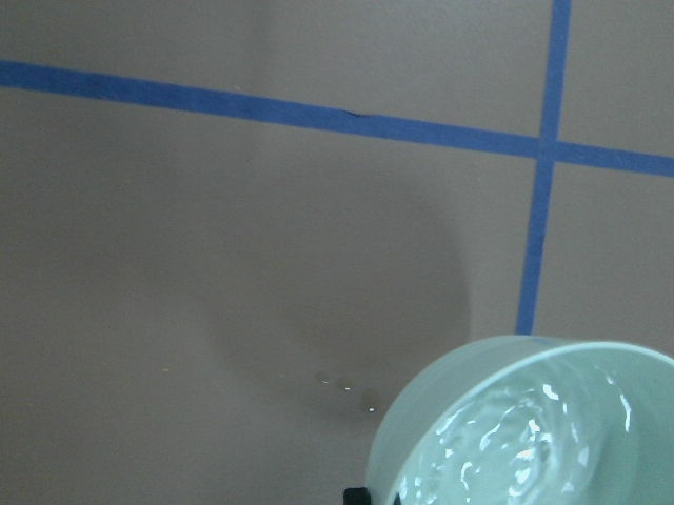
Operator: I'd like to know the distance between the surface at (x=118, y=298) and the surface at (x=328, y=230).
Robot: 3.9 inches
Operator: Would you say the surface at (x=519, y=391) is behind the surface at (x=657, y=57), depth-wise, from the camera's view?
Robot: No
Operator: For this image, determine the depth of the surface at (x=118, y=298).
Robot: 8.6 inches
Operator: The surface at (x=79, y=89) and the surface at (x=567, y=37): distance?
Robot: 9.0 inches
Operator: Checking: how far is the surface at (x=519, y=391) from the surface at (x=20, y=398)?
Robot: 8.5 inches
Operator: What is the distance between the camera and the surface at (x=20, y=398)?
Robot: 8.5 inches
